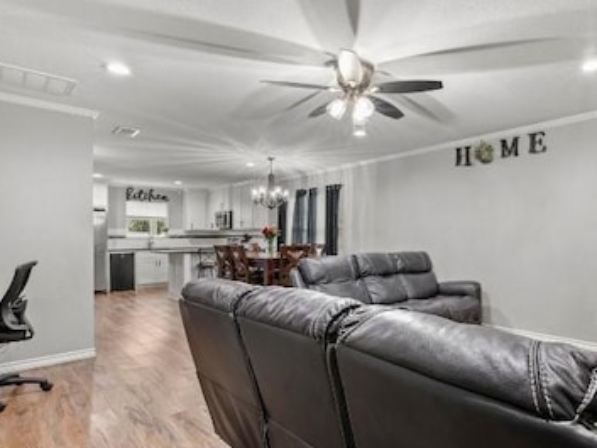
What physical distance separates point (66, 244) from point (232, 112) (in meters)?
1.99

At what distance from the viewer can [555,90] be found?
3370mm

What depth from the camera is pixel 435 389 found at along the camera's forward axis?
0.80 metres

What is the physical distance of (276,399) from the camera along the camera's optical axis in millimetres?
1594

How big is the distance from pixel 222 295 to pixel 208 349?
350mm

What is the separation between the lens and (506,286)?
4.68 metres

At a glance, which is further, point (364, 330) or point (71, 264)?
point (71, 264)

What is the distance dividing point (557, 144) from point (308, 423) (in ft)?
13.7

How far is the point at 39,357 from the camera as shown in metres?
4.45

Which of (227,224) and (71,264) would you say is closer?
(71,264)

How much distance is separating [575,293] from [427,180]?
253 cm

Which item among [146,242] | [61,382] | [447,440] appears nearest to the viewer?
[447,440]

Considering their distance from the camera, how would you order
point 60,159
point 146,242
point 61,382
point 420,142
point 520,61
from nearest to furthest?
point 520,61
point 61,382
point 60,159
point 420,142
point 146,242

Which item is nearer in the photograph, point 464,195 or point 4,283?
point 4,283

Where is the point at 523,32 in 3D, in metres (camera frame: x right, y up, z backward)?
(1.37, 1.16, -2.45)

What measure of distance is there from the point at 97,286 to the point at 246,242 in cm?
293

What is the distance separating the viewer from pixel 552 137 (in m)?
4.25

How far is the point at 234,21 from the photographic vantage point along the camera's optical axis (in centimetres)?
268

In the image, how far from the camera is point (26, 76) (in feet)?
12.9

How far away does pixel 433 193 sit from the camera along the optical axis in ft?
18.7

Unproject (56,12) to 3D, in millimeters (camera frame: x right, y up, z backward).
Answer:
(-1257, 1144, -2799)

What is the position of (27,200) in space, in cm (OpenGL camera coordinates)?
(-230, 19, -450)

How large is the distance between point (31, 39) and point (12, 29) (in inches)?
5.2
